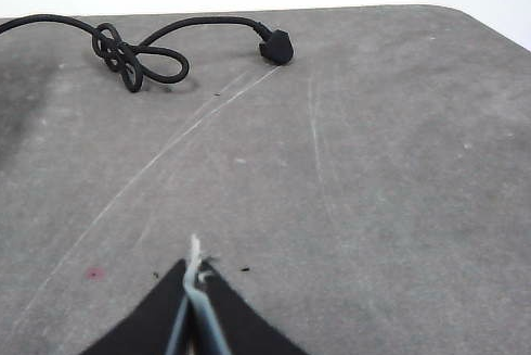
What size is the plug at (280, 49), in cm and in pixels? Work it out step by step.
Real size ≈ 3.4 cm
Edges: (269, 39), (291, 60)
Apparent size = √((291 − 269)² + (60 − 39)²) = 30 px
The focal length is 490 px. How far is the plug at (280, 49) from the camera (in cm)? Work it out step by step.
Distance = focal length × real size / apparent size = 490 × 3.4 / 30 = 55.5 cm
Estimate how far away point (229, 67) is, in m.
0.544
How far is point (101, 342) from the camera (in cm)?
8.5
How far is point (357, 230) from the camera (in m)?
0.314
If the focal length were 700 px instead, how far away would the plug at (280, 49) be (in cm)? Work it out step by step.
Distance = focal length × real size / apparent size = 700 × 3.4 / 30 = 79.3 cm
